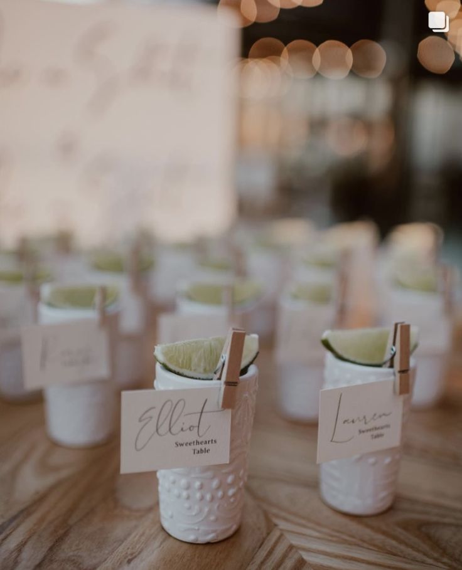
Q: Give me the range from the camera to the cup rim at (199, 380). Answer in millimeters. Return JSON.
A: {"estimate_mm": 417}
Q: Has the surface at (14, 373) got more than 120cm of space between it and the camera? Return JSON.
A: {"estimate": false}
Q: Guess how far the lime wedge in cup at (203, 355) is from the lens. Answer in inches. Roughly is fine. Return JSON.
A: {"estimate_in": 17}
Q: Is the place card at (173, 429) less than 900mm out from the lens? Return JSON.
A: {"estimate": true}
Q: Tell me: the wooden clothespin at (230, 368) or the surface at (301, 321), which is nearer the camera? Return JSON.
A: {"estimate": "wooden clothespin at (230, 368)"}
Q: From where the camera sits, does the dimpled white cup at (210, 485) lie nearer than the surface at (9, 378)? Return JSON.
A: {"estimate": true}
